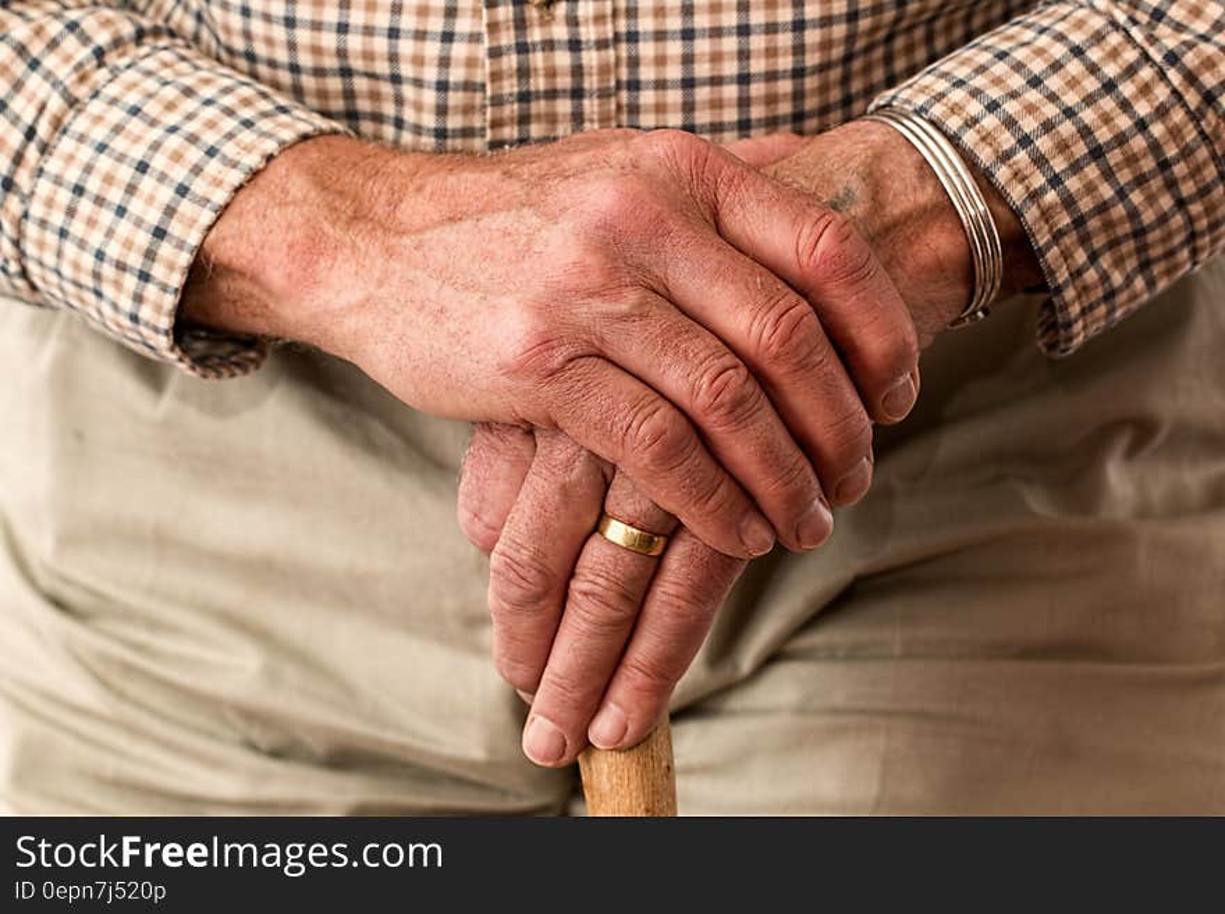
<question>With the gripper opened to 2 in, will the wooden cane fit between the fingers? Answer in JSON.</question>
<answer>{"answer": true}</answer>
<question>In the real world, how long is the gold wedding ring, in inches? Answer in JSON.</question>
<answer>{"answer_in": 0.8}</answer>
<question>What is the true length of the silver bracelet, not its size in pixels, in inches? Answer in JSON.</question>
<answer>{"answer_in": 2.5}</answer>
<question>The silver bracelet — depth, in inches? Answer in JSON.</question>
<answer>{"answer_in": 28.5}</answer>
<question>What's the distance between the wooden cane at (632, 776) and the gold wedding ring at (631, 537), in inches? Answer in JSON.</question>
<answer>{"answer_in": 3.0}</answer>
